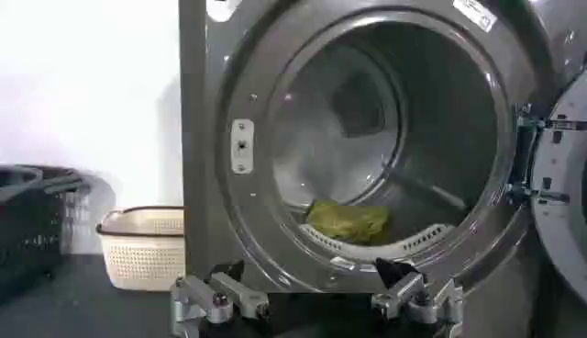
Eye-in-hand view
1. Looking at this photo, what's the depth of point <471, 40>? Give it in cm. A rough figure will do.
about 15 cm
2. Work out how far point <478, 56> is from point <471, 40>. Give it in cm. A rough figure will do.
about 1 cm
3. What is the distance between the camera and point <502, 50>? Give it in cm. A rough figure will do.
about 16 cm
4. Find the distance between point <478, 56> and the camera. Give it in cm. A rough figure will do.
about 16 cm
